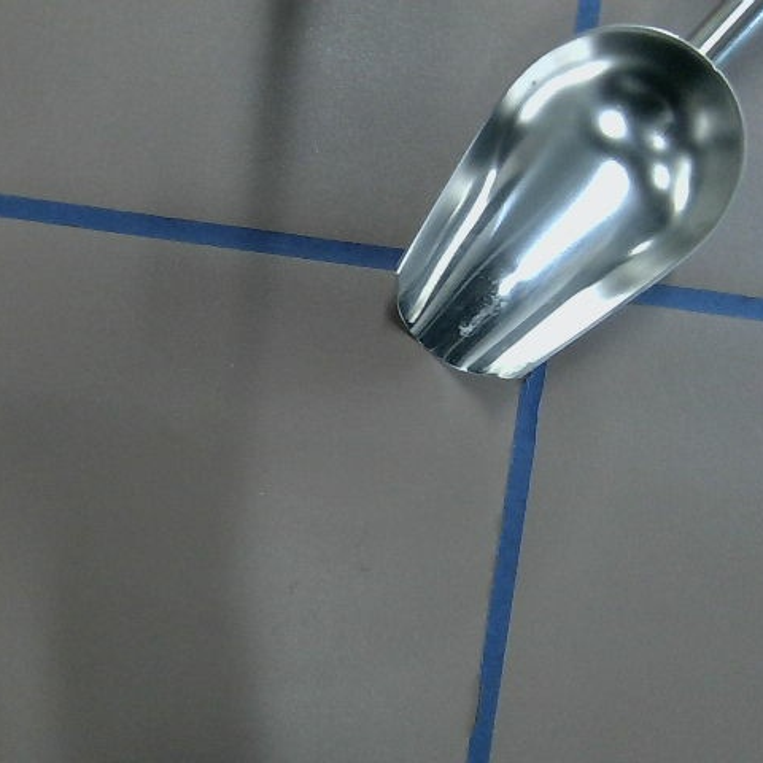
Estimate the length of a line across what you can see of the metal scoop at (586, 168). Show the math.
True span: about 9.7 cm
Opposite edges: (502, 98), (689, 254)
Apparent span = sqrt((689 - 502)^2 + (254 - 98)^2) = 244 px
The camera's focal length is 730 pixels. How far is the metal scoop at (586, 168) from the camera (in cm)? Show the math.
Distance from the camera = focal length * true span / apparent span = 730 * 9.7 / 244 = 29.0 cm
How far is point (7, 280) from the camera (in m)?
0.326
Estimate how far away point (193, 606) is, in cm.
33.0
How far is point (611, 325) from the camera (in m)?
0.325
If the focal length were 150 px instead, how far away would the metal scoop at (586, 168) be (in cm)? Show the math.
Distance from the camera = focal length * true span / apparent span = 150 * 9.7 / 244 = 6.0 cm
